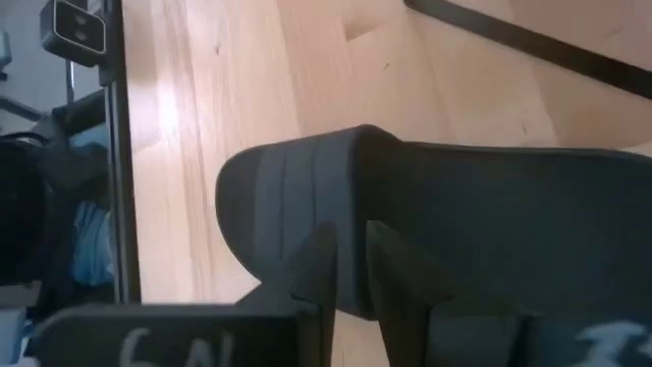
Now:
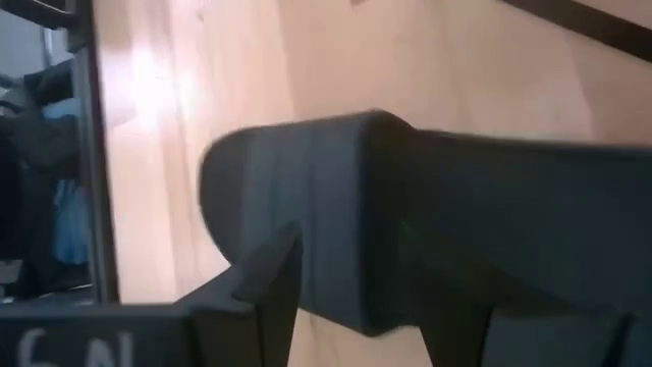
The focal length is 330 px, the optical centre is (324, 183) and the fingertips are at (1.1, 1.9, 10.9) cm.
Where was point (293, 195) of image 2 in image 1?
[299, 200]
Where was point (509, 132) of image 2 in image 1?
[484, 141]
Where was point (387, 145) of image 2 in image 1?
[377, 154]
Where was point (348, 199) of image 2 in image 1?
[345, 200]
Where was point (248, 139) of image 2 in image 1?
[258, 155]
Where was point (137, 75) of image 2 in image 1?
[161, 105]
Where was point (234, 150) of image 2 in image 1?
[247, 165]
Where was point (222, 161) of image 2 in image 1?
[237, 176]
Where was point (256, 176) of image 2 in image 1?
[266, 188]
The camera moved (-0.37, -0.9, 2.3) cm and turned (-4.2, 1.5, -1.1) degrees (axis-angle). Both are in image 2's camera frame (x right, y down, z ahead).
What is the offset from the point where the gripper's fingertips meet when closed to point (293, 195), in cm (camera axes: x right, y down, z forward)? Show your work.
In image 1: (299, 200)
Lens distortion: small
Corrected for the turn = (299, 200) rotated by (4.2, -1.5, 1.1) degrees = (290, 175)
Shift in y = 175 - 195 = -20 px
Pixels from centre = 175 - 183 = -8 px
Depth = (focal length · move down - pixels from centre · move ahead) / shift = (330 · (-0.9) - (-8) · 2.3) / (-20) = (-297 - (-18.4)) / (-20) = -278.6 / (-20) = 13.9 cm
Right of the camera = (x - centre x) · depth / focal length = (293 - 324) · 13.9 / 330 = -1.3 cm
Down from the camera = (y - centre y) · depth / focal length = (195 - 183) · 13.9 / 330 = 0.5 cm
From the fingertips = (right, down, depth) - fingertips = (-1.3, 0.5, 13.9) - (1.1, 1.9, 10.9) = (-2.4, -1.4, 3.0) cm
If I closed now, would that point be between the fingertips? no
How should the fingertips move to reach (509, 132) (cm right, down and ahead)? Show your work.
In image 1: (484, 141)
Lens distortion: small
Corrected for the turn = (484, 141) rotated by (4.2, -1.5, 1.1) degrees = (476, 120)
Shift in x = 476 - 509 = -33 px
Pixels from centre = 476 - 324 = 152 px
Depth = (focal length · move right - pixels from centre · move ahead) / shift = (330 · (-0.37) - 152 · 2.3) / (-33) = (-122.1 - 349.6) / (-33) = -471.7 / (-33) = 14.3 cm
Right of the camera = (x - centre x) · depth / focal length = (509 - 324) · 14.3 / 330 = 8.0 cm
Down from the camera = (y - centre y) · depth / focal length = (132 - 183) · 14.3 / 330 = -2.2 cm
From the fingertips = (right, down, depth) - fingertips = (8.0, -2.2, 14.3) - (1.1, 1.9, 10.9) = (6.9, -4.1, 3.4) cm
If I closed now, would that point be between the fingertips? no
